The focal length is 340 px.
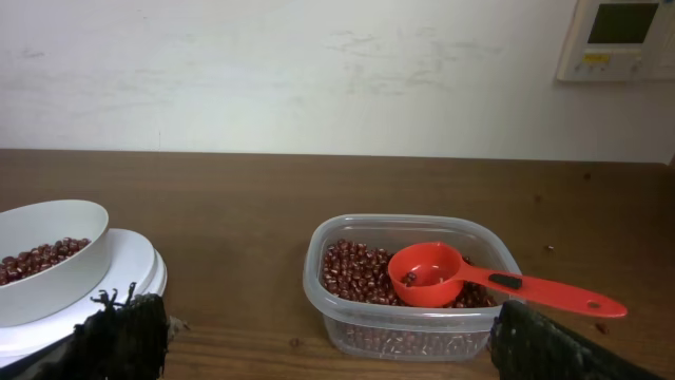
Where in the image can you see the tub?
[411, 316]

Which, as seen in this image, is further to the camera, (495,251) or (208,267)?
(208,267)

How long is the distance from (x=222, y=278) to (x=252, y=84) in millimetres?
354

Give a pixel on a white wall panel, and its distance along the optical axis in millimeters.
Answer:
[618, 38], 509 millimeters

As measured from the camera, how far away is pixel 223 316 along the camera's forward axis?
0.309 m

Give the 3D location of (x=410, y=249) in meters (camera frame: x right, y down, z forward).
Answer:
(0.066, 0.053, 0.296)

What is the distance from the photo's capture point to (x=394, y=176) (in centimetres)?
55.5

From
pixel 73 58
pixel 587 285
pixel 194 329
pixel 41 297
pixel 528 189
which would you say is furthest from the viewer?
pixel 73 58

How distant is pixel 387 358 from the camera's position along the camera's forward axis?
265 mm

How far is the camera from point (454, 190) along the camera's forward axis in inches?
20.34

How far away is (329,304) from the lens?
0.750 ft

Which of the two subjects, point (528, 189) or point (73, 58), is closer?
point (528, 189)

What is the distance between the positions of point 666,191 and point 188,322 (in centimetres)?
68.0

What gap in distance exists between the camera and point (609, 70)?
1.742 feet

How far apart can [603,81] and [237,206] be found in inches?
23.64

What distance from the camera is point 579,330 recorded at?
295mm

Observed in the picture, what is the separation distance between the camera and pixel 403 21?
523 millimetres

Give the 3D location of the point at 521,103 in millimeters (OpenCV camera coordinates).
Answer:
(314, -142, 572)

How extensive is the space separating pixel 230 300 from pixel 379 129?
1.292 ft
